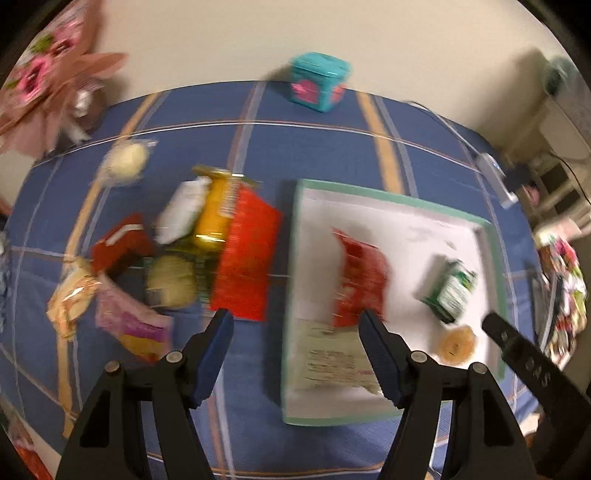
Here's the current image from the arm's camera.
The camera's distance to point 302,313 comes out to 20.7 cm.
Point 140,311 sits 15.6 cm from the camera.
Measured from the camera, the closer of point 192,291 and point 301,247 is point 192,291.
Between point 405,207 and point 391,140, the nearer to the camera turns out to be point 405,207.
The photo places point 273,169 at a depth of 26.4 cm.
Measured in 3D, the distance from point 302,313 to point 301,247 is 6.6 cm.
